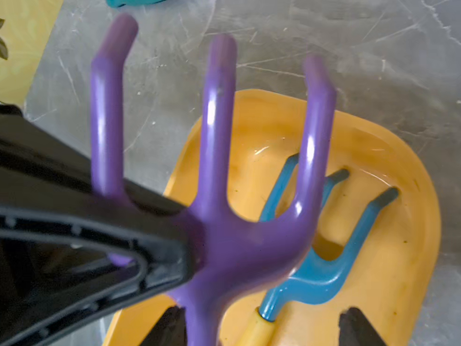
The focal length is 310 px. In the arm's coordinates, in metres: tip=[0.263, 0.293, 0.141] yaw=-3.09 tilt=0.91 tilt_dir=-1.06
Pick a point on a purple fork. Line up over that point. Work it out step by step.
Purple fork: at (245, 253)
Spot straight below the gripper: (356, 289)
Offset right in the picture: about -0.004 m
Offset up in the picture: about 0.019 m
Picture right, in the arm's axes = (cos(yaw), sin(yaw)) = (cos(-3.09), sin(-3.09)) = (-0.999, -0.052)
Picture up, in the arm's axes = (-sin(yaw), cos(yaw)) = (0.052, -0.999)
Move = offset right * picture right + offset up * picture up = -0.004 * (-0.999, -0.052) + 0.019 * (0.052, -0.999) = (0.005, -0.019) m
Goal = tip + move = (0.263, 0.293) + (0.005, -0.019) = (0.268, 0.274) m
Length of the move = sqrt(0.005^2 + (-0.019)^2) = 0.01965 m
Lined up to begin with (within 0.02 m)? 0.01965 < 0.02, so yes
